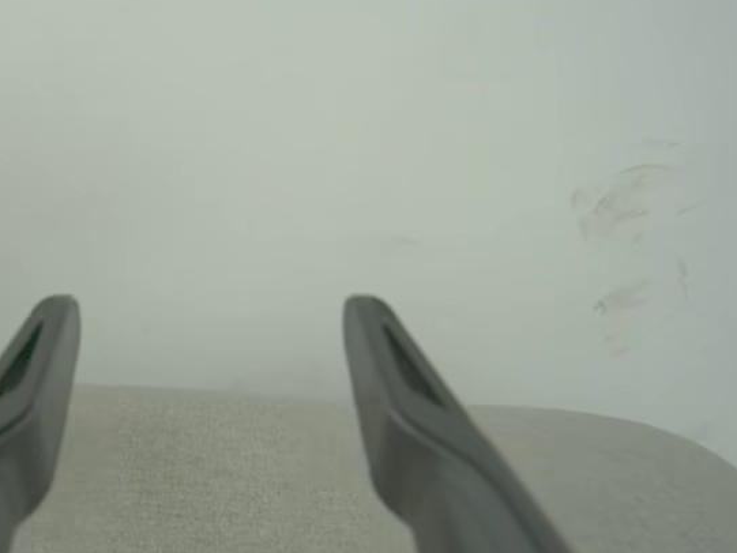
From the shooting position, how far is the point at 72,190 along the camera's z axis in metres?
0.557

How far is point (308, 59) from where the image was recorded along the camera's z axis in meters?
0.560

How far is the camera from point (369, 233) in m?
0.621

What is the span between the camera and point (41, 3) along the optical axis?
0.503m

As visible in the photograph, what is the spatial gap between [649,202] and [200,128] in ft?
1.313

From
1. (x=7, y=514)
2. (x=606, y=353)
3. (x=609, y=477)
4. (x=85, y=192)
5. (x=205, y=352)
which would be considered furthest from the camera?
(x=606, y=353)

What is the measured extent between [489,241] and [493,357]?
118 mm

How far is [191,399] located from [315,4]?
1.094 feet

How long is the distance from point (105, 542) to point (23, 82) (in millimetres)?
410

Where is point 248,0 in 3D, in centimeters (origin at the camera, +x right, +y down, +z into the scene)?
(-9.7, -22.7, 53.5)

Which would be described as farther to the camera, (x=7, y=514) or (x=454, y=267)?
(x=454, y=267)

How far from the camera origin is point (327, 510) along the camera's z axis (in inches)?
13.74

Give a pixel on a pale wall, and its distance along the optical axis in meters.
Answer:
(424, 0), 0.562 meters

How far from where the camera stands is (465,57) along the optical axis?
58.4 centimetres

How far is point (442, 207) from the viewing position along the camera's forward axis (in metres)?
0.624

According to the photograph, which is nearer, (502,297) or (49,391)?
(49,391)

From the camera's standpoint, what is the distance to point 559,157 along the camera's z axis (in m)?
0.627

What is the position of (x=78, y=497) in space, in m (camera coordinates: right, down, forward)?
(-0.146, 0.114, 0.315)
